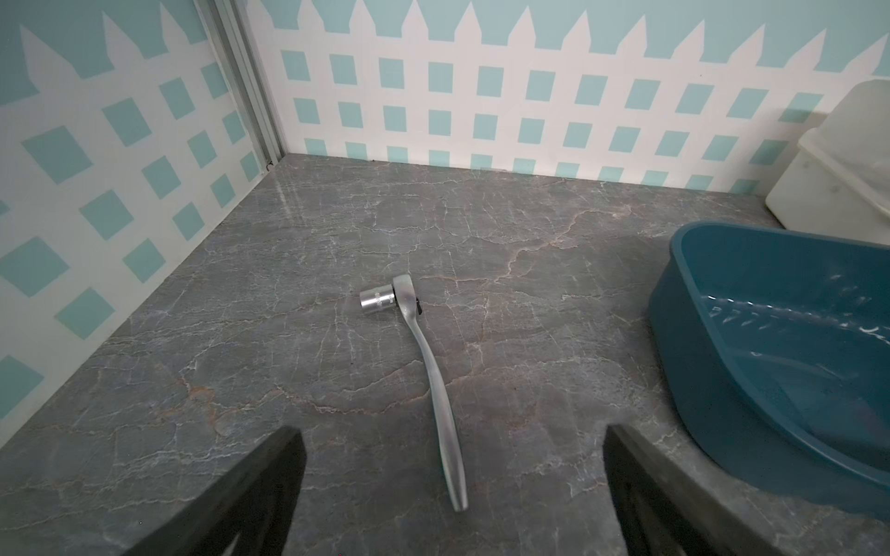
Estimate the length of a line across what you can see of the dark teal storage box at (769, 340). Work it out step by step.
True size ≈ 16.6 cm
Endpoints: (769, 229), (769, 490)
Size in the image = 490 - 229 = 261 px
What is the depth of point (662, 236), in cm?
32.9
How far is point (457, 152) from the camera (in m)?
0.437
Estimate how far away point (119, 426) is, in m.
0.184
